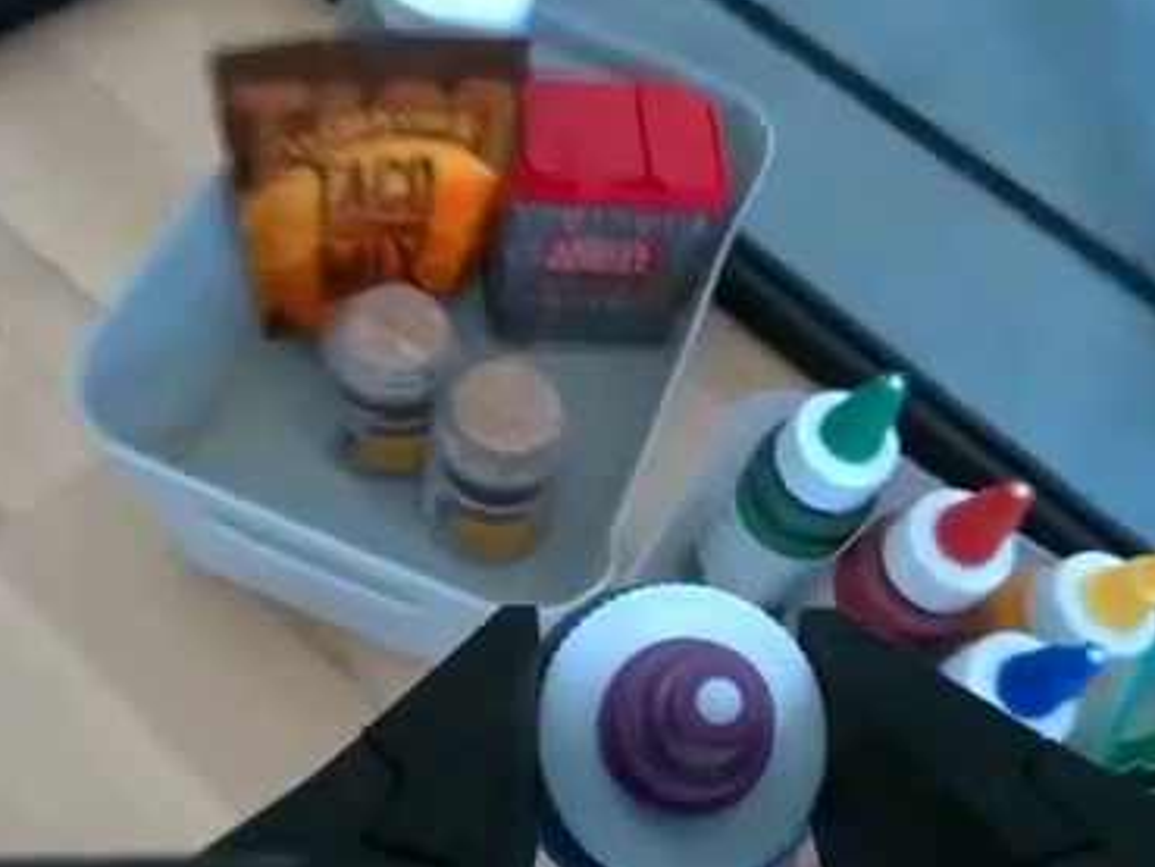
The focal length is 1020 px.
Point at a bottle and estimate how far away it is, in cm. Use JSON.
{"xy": [818, 471], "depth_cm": 24.8}
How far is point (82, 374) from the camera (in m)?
0.236
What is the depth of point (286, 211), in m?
0.279
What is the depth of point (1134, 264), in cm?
163.1
